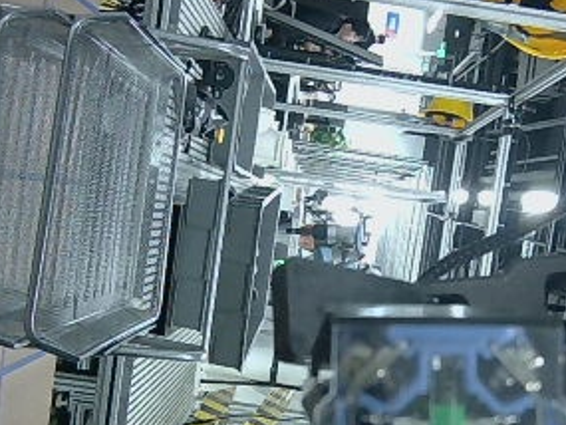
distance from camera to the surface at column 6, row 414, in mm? Roughly 1162 mm
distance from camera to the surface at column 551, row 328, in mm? Roughly 132 mm
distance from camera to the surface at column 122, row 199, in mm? Roughly 952 mm
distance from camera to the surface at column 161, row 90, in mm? Roughly 974 mm
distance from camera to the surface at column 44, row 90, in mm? Roughly 793 mm
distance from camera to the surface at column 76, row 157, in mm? Roughly 777 mm
